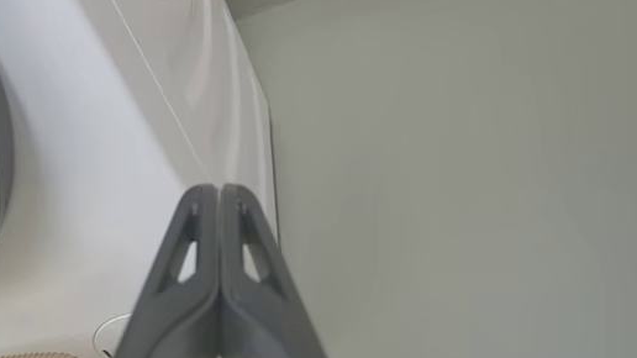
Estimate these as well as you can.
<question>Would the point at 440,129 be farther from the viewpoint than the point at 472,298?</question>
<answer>Yep.</answer>
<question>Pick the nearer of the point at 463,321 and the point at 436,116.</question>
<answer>The point at 463,321.</answer>
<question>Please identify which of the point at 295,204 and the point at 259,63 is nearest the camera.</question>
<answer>Pretty sure it's the point at 295,204.</answer>
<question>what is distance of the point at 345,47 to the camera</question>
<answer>Around 1038 mm.</answer>
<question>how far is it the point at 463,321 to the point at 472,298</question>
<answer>That's roughly 28 mm.</answer>
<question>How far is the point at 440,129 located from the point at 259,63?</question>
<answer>Approximately 395 mm.</answer>
